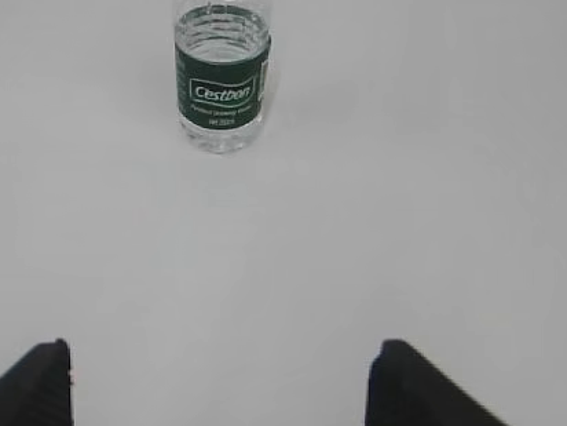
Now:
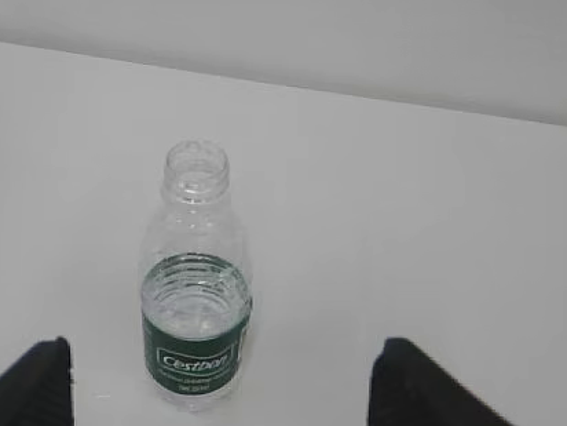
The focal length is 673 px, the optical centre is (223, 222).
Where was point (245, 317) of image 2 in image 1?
[265, 50]
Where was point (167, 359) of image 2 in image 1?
[198, 89]
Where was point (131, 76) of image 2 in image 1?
out of view
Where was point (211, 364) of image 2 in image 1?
[236, 94]
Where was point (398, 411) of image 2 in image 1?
on the gripper
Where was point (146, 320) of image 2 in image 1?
[179, 51]
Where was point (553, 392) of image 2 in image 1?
[538, 135]
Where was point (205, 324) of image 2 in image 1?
[231, 52]
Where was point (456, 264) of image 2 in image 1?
[456, 44]
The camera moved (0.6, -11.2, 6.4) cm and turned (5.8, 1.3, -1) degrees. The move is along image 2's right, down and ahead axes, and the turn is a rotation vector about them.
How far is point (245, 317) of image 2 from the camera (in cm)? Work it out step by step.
Match in image 1: (265, 50)
Lens distortion: small
With the camera's turn undone = (265, 50) rotated by (-5.8, -1.3, 1) degrees = (251, 122)
Parallax in y = 122 − 317 = -195 px
Pixels from centre = 122 − 222 = -100 px
Depth = (focal length × move down − pixels from centre × move ahead) ÷ parallax = (673 × (-11.2) − (-100) × 6.4) ÷ (-195) = (-7537.6 − (-640)) ÷ (-195) = -6897.6 ÷ (-195) = 35.4 cm
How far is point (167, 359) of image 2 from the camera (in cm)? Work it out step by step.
Match in image 1: (198, 89)
Lens distortion: small
With the camera's turn undone = (198, 89) rotated by (-5.8, -1.3, 1) degrees = (185, 158)
Parallax in y = 158 − 359 = -201 px
Pixels from centre = 158 − 222 = -64 px
Depth = (focal length × move down − pixels from centre × move ahead) ÷ parallax = (673 × (-11.2) − (-64) × 6.4) ÷ (-201) = (-7537.6 − (-409.6)) ÷ (-201) = -7128 ÷ (-201) = 35.5 cm
